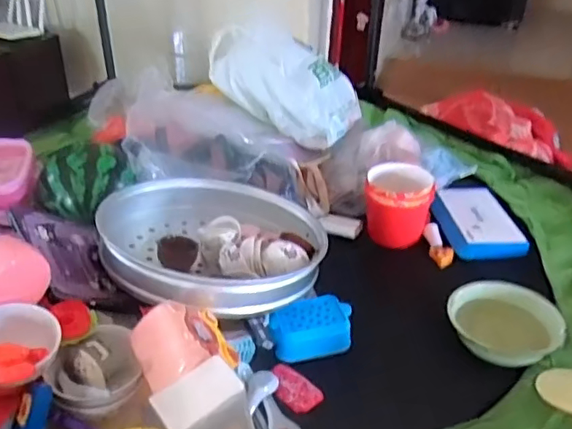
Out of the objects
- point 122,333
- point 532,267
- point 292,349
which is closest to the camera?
point 122,333

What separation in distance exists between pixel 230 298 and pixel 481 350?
1.257 feet

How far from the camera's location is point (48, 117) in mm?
1877

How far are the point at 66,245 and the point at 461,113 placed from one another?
4.970 ft

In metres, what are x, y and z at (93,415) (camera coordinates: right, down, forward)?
(-0.217, 0.227, 0.630)

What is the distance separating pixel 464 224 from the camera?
3.725ft

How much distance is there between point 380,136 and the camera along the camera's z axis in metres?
1.258

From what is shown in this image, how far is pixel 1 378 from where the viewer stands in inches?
21.67

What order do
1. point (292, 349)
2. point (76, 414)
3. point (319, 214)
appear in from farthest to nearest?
point (319, 214)
point (292, 349)
point (76, 414)

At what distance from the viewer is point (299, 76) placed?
4.107 feet

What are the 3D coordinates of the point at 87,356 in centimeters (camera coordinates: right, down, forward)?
(-23.3, 16.6, 65.3)

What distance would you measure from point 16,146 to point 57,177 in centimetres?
14.1

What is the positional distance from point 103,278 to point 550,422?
0.652m

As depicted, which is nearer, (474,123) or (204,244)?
(204,244)

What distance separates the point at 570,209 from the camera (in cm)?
120.1

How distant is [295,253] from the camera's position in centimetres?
84.8

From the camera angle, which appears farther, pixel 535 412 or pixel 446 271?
pixel 446 271

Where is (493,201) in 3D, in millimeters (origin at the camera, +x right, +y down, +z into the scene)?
(446, -27, 1198)

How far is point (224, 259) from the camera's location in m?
0.837

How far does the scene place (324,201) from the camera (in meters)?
1.225

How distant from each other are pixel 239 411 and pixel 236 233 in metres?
0.320

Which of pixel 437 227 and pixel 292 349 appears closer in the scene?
pixel 292 349

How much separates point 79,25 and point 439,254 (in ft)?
5.258
